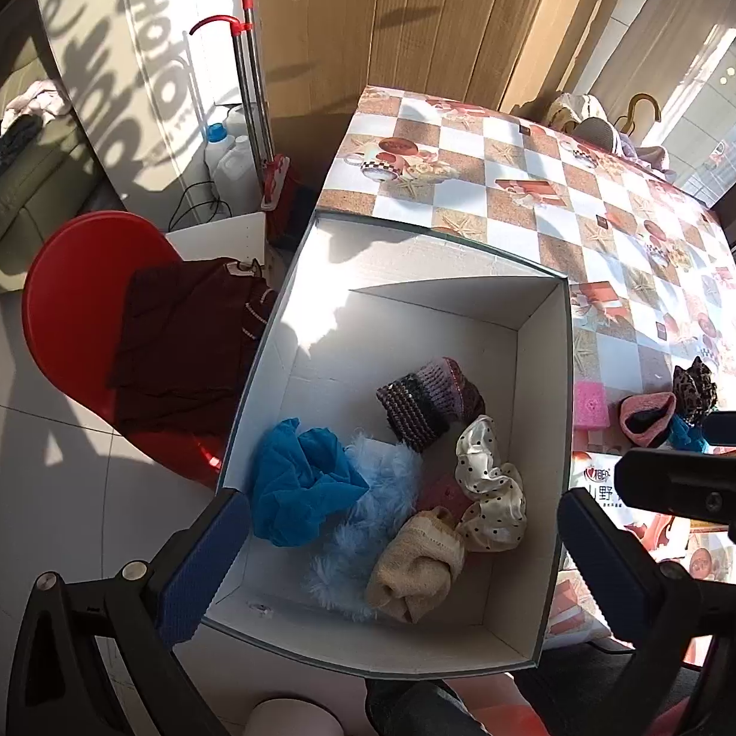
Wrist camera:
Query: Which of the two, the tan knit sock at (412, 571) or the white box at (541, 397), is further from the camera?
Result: white box
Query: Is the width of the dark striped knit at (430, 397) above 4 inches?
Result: Nope
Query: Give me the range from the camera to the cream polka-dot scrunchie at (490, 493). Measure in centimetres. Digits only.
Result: 23.5
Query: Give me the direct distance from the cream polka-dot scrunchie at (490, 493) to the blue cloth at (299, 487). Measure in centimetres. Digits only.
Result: 12.4
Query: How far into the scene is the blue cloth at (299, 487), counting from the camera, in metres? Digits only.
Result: 0.210
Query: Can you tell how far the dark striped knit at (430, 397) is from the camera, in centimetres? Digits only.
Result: 27.0
